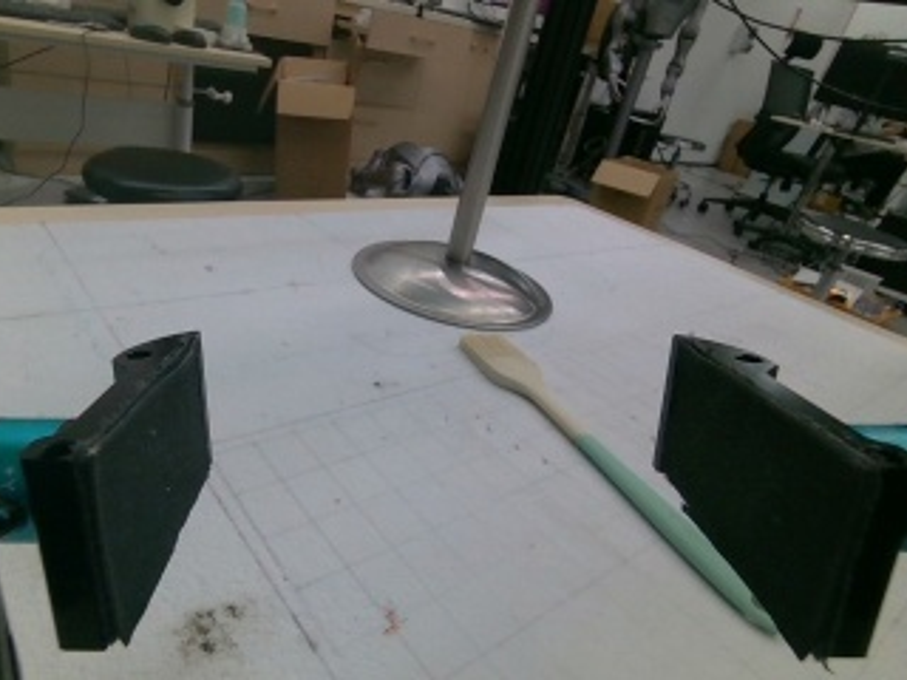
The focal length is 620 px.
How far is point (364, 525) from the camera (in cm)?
23.0
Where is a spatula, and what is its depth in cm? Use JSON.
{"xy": [491, 352], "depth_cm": 35.9}
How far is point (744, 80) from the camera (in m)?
3.668
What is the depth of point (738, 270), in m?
0.638
